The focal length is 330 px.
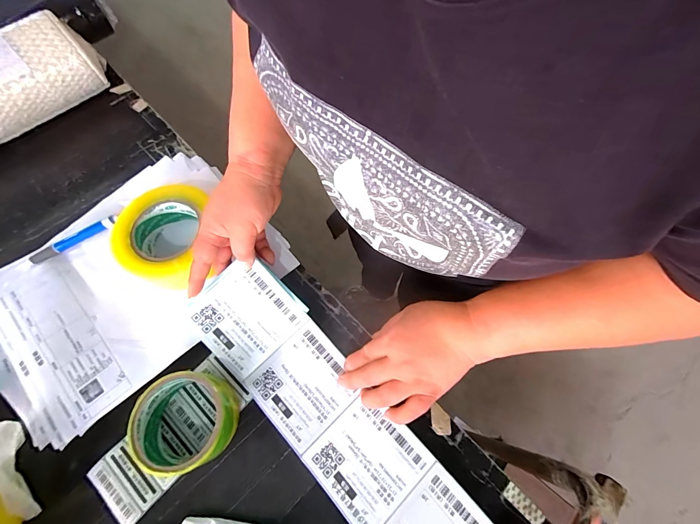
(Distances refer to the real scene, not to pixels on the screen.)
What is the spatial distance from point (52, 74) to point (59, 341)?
15.00 inches

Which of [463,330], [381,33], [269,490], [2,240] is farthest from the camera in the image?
[2,240]

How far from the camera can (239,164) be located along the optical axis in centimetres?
33.6

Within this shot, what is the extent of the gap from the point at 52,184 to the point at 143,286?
23.1 centimetres

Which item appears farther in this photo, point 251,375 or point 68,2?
point 68,2

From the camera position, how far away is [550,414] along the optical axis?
1.232 meters

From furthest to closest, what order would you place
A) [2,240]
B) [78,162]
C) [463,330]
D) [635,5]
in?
1. [78,162]
2. [2,240]
3. [463,330]
4. [635,5]

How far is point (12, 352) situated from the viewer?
38.5cm

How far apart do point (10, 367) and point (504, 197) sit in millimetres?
534

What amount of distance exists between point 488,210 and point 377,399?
0.734 ft

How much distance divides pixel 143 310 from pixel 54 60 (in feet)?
1.270

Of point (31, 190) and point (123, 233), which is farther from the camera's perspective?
point (31, 190)

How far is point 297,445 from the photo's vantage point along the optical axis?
35.3 centimetres

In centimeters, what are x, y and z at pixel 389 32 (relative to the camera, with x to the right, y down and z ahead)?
(2.1, -11.9, 16.7)

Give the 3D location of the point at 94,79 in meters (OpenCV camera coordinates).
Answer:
(-0.394, -0.283, 0.512)

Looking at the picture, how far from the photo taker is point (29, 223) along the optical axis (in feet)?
1.494

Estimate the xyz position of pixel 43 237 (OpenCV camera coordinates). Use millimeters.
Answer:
(-406, -33, 448)

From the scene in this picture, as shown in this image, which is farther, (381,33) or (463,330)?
(463,330)

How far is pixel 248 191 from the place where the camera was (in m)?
0.332

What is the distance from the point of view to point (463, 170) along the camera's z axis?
18.1 centimetres

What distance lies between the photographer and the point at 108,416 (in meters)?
0.360

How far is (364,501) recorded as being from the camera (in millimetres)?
334
